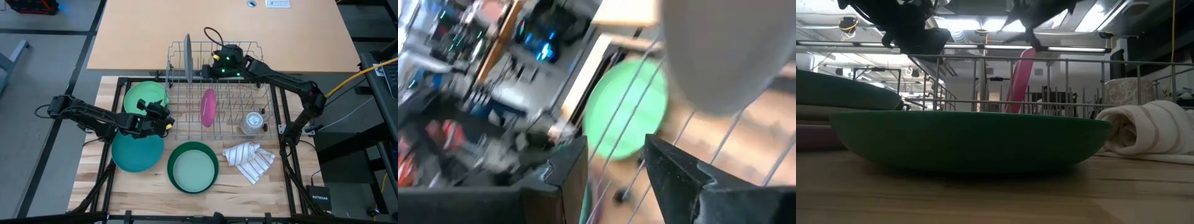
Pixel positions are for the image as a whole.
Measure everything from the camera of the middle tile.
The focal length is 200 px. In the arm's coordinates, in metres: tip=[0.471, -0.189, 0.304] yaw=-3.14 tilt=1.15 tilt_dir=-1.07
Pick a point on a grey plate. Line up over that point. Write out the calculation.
Grey plate: at (721, 50)
Where the gripper would land: (758, 203)
Offset right in the image ~ 0.053 m (measured in the arm's xy plane; from this camera angle, the point appears left of the landing spot)
Offset up in the image ~ 0.120 m
Image right, in the arm's axes = (cos(yaw), sin(yaw)) = (cos(-3.14), sin(-3.14)) = (-1.000, -0.002)
Image up, in the arm's axes = (-sin(yaw), cos(yaw)) = (0.002, -1.000)
Move = offset right * image right + offset up * image up = 0.053 * (-1.000, -0.002) + 0.120 * (0.002, -1.000) = (-0.053, -0.120) m
Goal = tip + move = (0.471, -0.189) + (-0.053, -0.120) = (0.418, -0.309) m
Distance to move = sqrt((-0.053)**2 + (-0.120)**2) = 0.131 m
Already lined up (within 0.02 m)? 0.131 >= 0.02, so no
